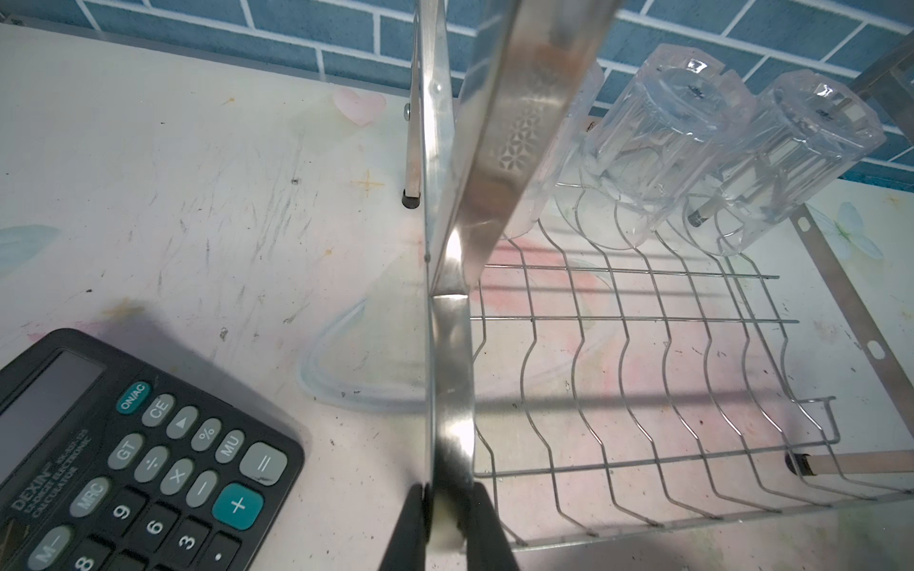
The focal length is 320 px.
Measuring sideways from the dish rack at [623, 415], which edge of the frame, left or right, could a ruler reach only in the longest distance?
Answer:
left
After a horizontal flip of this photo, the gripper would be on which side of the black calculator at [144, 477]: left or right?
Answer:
left
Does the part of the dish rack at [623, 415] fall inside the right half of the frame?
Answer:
yes
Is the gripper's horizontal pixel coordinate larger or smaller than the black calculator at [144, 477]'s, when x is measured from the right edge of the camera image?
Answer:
smaller
